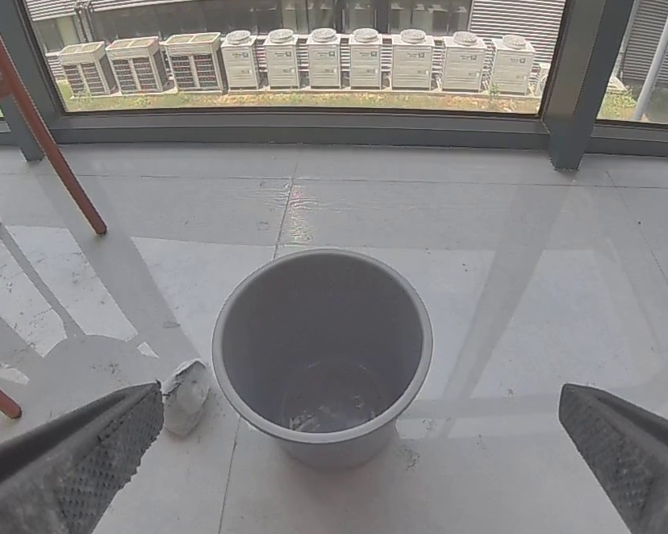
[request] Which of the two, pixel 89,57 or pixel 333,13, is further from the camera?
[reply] pixel 89,57
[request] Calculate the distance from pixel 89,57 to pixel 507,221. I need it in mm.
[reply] 553 mm
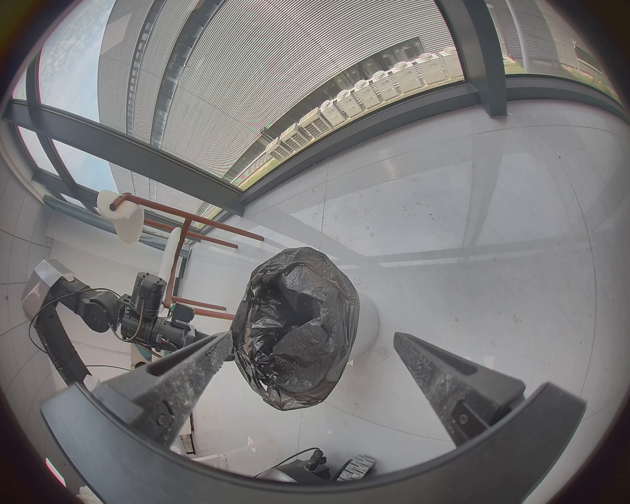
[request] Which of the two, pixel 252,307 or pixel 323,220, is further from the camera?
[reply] pixel 323,220
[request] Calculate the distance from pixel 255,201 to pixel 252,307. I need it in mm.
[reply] 939 mm
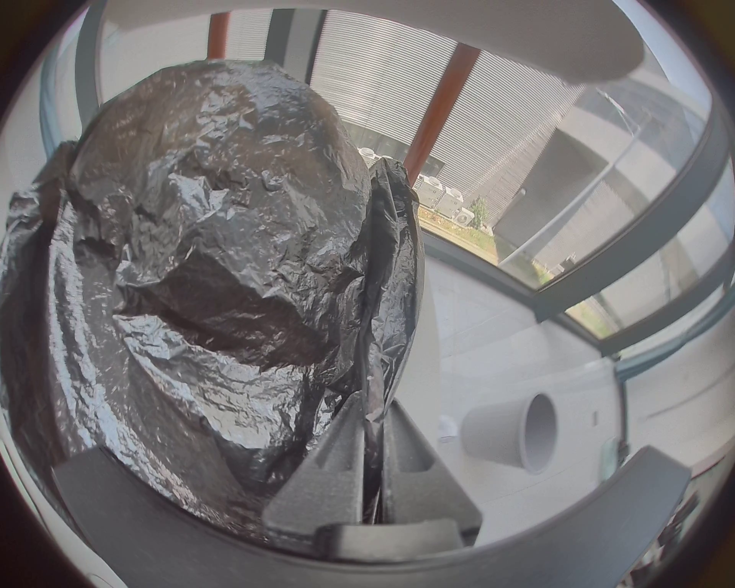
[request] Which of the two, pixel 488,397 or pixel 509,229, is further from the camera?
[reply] pixel 509,229
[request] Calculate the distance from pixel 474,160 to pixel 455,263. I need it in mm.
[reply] 421 mm
